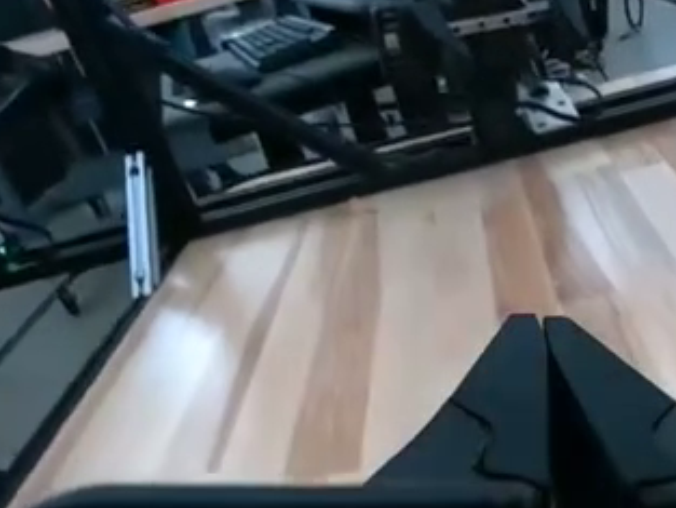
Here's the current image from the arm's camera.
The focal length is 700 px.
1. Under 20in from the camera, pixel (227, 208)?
no
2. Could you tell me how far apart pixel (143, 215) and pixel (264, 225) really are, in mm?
About 118mm, straight-line.
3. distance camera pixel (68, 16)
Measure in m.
About 0.696m from the camera.
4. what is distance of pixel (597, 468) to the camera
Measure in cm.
Depth: 6.8cm.
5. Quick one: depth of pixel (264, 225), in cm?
Roughly 77.7cm.
